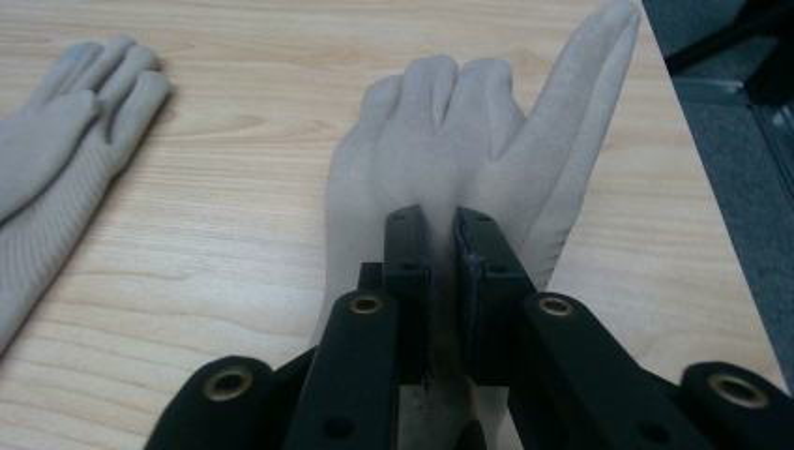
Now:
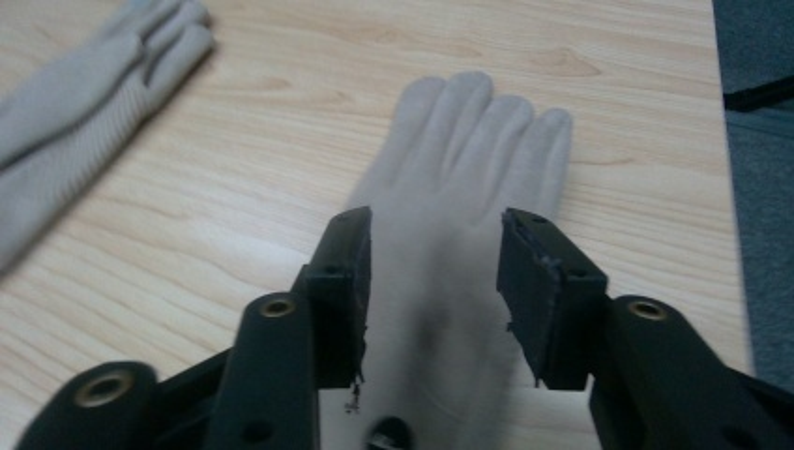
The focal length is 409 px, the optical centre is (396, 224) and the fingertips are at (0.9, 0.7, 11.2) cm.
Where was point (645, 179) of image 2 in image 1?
[625, 162]
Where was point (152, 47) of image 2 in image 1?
[107, 101]
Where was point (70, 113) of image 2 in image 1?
[27, 186]
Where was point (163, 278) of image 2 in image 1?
[178, 346]
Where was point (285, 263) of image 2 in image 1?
[306, 305]
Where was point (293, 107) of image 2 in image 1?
[272, 143]
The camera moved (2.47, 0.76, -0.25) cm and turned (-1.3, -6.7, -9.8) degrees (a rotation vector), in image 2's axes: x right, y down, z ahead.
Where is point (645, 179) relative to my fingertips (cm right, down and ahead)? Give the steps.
Match in image 1: (625, 162)
Lens distortion: small
Corrected for the turn = (625, 162) rotated by (1.3, 6.7, 9.8) degrees = (702, 195)
Shift in x = 702 - 645 = 57 px
Pixels from centre = 702 - 396 = 306 px
Depth = (focal length * move right - pixels from centre * move ahead) / shift = (409 * 2.47 - 306 * (-0.25)) / 57 = (1010.23 - (-76.5)) / 57 = 1086.73 / 57 = 19.1 cm
Right of the camera = (x - centre x) * depth / focal length = (645 - 396) * 19.1 / 409 = 11.6 cm
Down from the camera = (y - centre y) * depth / focal length = (179 - 224) * 19.1 / 409 = -2.1 cm
Offset = (right, down, depth) - fingertips = (11.6, -2.1, 19.1) - (0.9, 0.7, 11.2) = (10.7, -2.8, 7.9) cm
Would the fingertips close on that exact spot? no
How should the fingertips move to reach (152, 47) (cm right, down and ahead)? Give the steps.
Match in image 1: (107, 101)
Lens distortion: small
Corrected for the turn = (107, 101) rotated by (1.3, 6.7, 9.8) degrees = (195, 59)
Shift in x = 195 - 152 = 43 px
Pixels from centre = 195 - 396 = -201 px
Depth = (focal length * move right - pixels from centre * move ahead) / shift = (409 * 2.47 - (-201) * (-0.25)) / 43 = (1010.23 - 50.25) / 43 = 959.98 / 43 = 22.3 cm
Right of the camera ≈ -13.5 cm
Down from the camera ≈ -9.8 cm
Offset = (right, down, depth) - fingertips = (-13.5, -9.8, 22.3) - (0.9, 0.7, 11.2) = (-14.4, -10.5, 11.1) cm
Would the fingertips close on that exact spot? no
